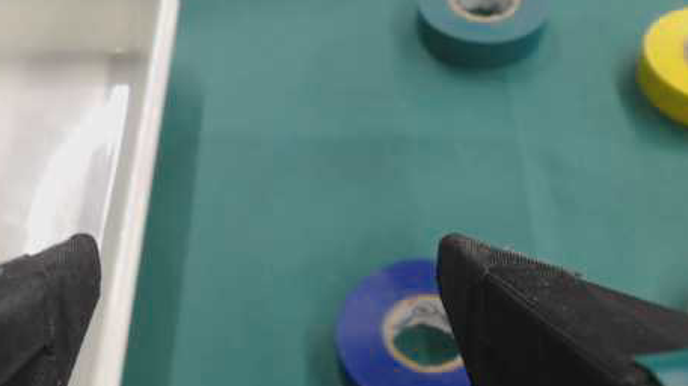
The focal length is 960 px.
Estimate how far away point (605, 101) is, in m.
0.494
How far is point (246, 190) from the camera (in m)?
0.467
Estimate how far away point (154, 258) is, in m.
0.443
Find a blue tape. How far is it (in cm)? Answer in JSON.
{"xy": [462, 39], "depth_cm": 50.5}
